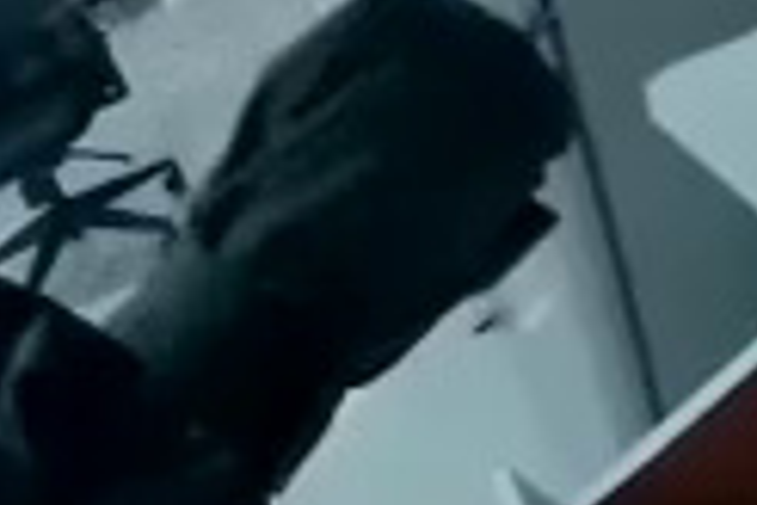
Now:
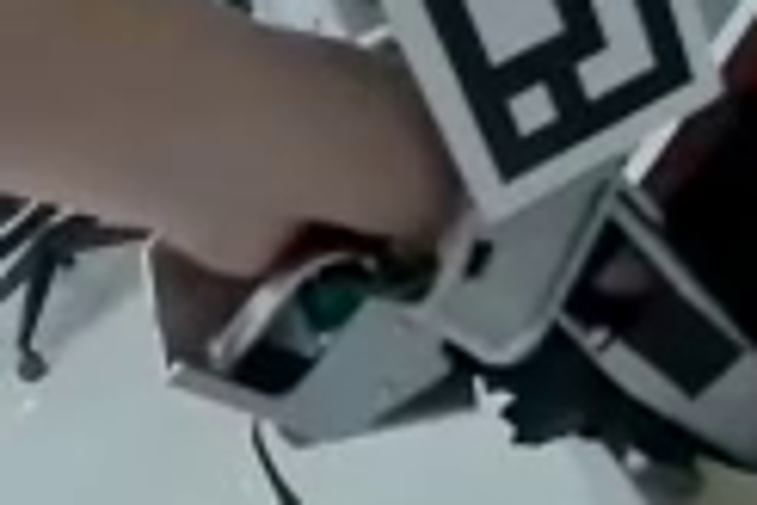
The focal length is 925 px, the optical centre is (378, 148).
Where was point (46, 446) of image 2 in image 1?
hidden
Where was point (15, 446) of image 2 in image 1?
hidden
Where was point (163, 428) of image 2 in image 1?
hidden
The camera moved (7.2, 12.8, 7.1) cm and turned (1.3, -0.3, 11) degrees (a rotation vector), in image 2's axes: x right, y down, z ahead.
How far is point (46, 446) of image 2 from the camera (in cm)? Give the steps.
Same point in image 1: hidden, so can't triangulate
Depth by eye ≈ 170.2 cm
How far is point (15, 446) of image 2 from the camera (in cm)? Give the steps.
Same point in image 1: hidden, so can't triangulate
Depth by eye ≈ 175.9 cm
